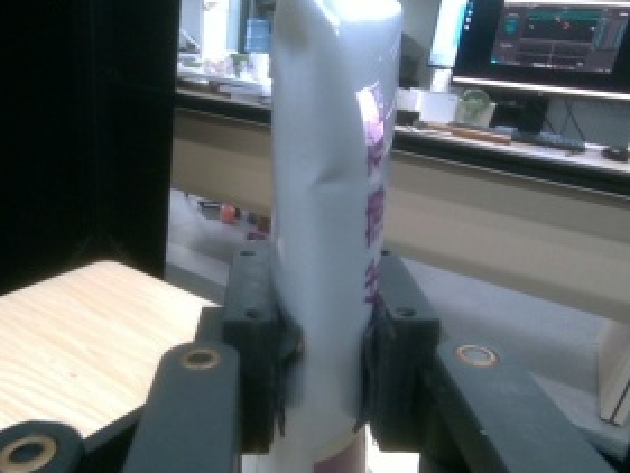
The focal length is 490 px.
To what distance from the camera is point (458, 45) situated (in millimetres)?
1743

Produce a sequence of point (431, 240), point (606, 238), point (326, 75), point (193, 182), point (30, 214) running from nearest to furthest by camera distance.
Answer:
point (326, 75)
point (30, 214)
point (606, 238)
point (431, 240)
point (193, 182)

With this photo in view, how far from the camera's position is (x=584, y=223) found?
4.617 feet

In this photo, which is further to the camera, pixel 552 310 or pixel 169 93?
pixel 552 310

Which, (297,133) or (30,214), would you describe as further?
(30,214)

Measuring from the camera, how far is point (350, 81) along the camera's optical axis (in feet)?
0.23

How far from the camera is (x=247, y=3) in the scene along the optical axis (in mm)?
3994

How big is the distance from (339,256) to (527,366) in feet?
6.19

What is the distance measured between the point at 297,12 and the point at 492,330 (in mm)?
2043

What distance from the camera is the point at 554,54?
1640mm

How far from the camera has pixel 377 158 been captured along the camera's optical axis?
0.245ft

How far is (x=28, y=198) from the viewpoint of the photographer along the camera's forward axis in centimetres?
128.3

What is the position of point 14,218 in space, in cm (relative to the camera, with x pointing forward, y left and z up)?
(126.5, 82.8, 5.0)

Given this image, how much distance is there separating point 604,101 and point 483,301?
90.5 centimetres

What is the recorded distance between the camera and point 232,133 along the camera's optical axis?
1.80m

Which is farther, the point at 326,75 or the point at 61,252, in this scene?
the point at 61,252

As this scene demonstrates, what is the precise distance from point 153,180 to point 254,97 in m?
0.54

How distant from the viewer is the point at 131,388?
435 millimetres

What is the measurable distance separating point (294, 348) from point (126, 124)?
1.46 metres

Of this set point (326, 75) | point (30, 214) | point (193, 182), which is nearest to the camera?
point (326, 75)

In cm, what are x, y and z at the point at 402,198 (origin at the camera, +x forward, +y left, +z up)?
(160.4, -27.6, 12.2)

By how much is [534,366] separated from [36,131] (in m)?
1.76

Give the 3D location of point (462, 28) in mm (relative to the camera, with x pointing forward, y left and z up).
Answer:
(1719, -496, 707)
